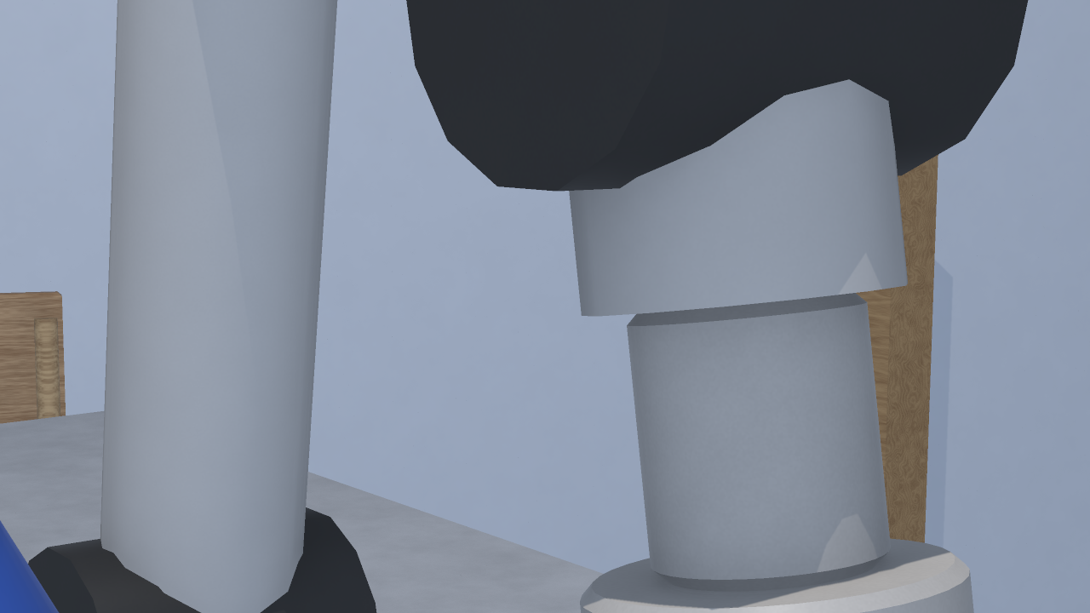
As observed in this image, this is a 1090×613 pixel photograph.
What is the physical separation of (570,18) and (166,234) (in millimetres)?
252

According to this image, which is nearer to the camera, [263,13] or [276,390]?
[263,13]

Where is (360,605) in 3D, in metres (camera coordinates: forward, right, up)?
(0.615, -0.064, -0.104)

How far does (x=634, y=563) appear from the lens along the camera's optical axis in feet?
1.322

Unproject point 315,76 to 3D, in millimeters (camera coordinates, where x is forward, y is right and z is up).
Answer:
(559, -73, 73)

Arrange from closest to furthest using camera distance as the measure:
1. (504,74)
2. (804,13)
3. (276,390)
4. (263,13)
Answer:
(804,13) → (504,74) → (263,13) → (276,390)

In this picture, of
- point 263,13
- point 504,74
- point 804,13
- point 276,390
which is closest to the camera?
point 804,13

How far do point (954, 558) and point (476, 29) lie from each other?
0.148m

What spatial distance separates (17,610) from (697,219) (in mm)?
181

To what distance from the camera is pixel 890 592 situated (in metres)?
0.344

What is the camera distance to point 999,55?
37.0 cm

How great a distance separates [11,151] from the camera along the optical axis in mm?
2540

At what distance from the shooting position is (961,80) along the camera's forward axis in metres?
0.368

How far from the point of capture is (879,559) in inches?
14.38

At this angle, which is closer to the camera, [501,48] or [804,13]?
[804,13]

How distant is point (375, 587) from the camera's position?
4.282ft

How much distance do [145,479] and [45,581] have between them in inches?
2.40

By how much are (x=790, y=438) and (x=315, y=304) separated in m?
0.272

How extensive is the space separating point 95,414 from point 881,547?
168.6 cm

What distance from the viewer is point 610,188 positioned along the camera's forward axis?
35.2cm

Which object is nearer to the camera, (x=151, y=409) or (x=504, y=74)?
(x=504, y=74)

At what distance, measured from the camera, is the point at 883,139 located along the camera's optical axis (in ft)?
1.175

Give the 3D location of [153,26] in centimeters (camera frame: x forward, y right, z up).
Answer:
(54.1, -12.0, 8.6)
